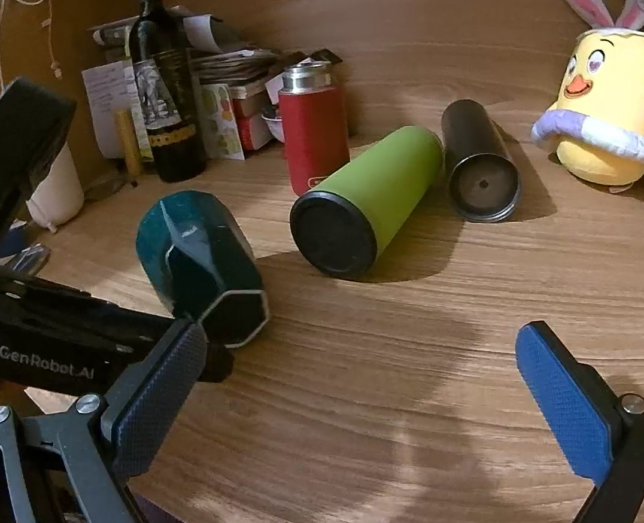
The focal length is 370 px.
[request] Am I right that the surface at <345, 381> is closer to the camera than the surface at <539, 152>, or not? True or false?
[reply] true
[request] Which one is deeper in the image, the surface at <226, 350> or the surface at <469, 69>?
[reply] Farther: the surface at <469, 69>
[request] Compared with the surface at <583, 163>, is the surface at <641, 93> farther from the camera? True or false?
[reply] false
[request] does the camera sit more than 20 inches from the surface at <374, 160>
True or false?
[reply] false
